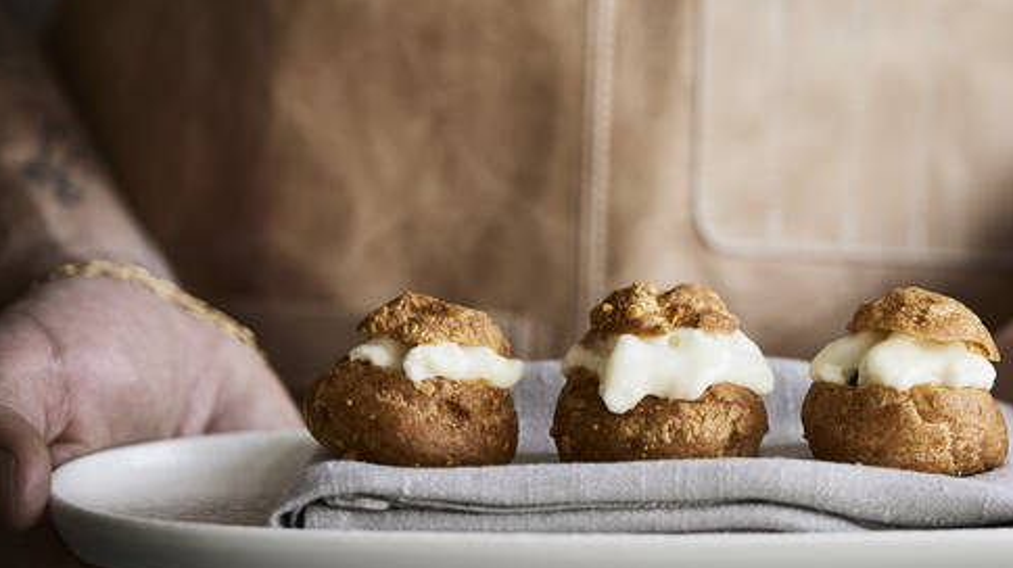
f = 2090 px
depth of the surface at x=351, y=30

Measured from the camera, the surface at x=351, y=30 is 33.0 inches away.

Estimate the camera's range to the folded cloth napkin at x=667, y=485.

Relative to the camera, the folded cloth napkin at x=667, y=485 sits at a depth of 21.3 inches.

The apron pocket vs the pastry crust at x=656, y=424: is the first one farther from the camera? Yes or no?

Yes

